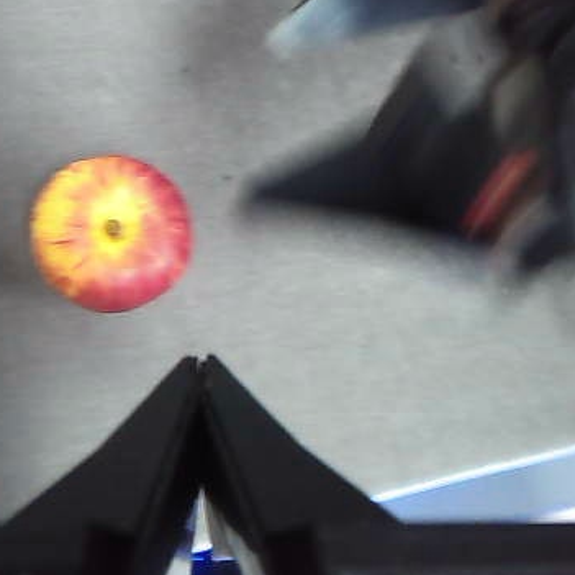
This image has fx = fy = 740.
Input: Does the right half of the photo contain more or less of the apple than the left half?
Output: Less
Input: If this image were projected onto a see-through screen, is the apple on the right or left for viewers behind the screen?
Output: Right
